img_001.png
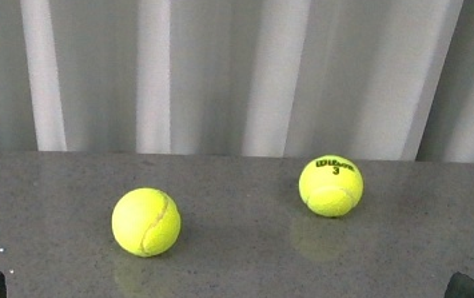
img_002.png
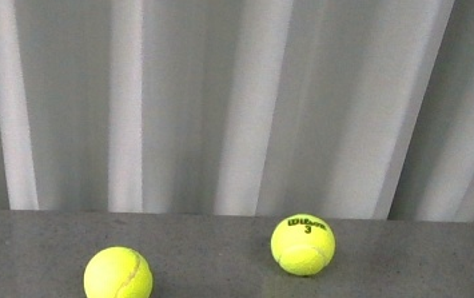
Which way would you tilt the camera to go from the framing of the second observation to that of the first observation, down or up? down
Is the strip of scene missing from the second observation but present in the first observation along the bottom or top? bottom
